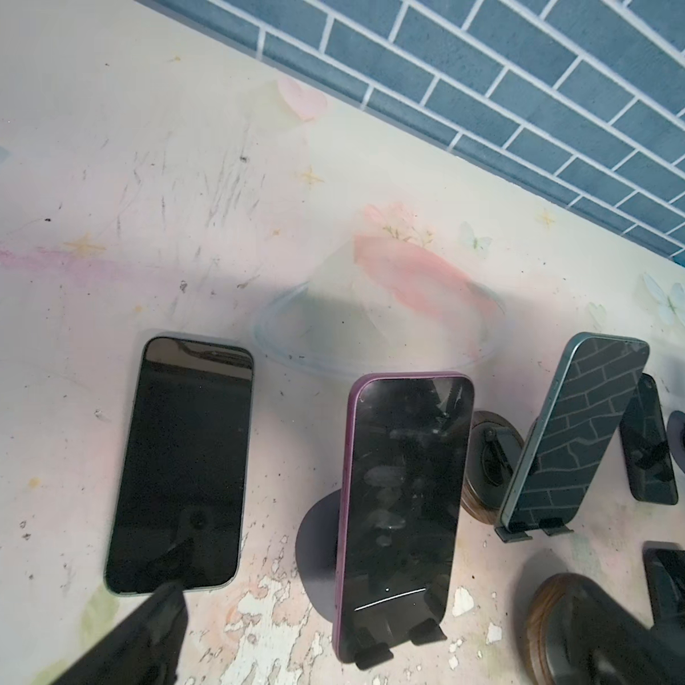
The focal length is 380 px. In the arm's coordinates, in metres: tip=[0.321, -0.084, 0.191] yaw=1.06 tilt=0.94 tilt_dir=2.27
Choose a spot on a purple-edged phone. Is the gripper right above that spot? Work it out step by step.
Purple-edged phone: pixel (408, 419)
Going straight down, the gripper lands at: (246, 566)
Gap right in the image ≈ 0.049 m
Gap up in the image ≈ 0.063 m
Image right, in the arm's axes = (cos(yaw), sin(yaw)) = (cos(1.06), sin(1.06)) = (0.489, 0.872)
Image up, in the arm's axes = (-sin(yaw), cos(yaw)) = (-0.872, 0.489)
Move = gap right · image right + gap up · image up = 0.049 · (0.489, 0.872) + 0.063 · (-0.872, 0.489) = (-0.031, 0.074) m
Goal = tip + move = (0.321, -0.084) + (-0.031, 0.074) = (0.290, -0.010) m
Distance to move = √((-0.031)² + 0.074²) = 0.080 m
Lined up (within 0.02 m)? 0.080 ≥ 0.02, so no
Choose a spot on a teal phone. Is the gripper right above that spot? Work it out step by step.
Teal phone: pixel (602, 362)
Going straight down, the gripper lands at: (246, 566)
Gap right in the image ≈ 0.191 m
Gap up in the image ≈ 0.112 m
Image right, in the arm's axes = (cos(yaw), sin(yaw)) = (cos(1.06), sin(1.06)) = (0.489, 0.872)
Image up, in the arm's axes = (-sin(yaw), cos(yaw)) = (-0.872, 0.489)
Move = gap right · image right + gap up · image up = 0.191 · (0.489, 0.872) + 0.112 · (-0.872, 0.489) = (-0.004, 0.221) m
Goal = tip + move = (0.321, -0.084) + (-0.004, 0.221) = (0.317, 0.137) m
Distance to move = √((-0.004)² + 0.221²) = 0.221 m
Lined up (within 0.02 m)? 0.221 ≥ 0.02, so no
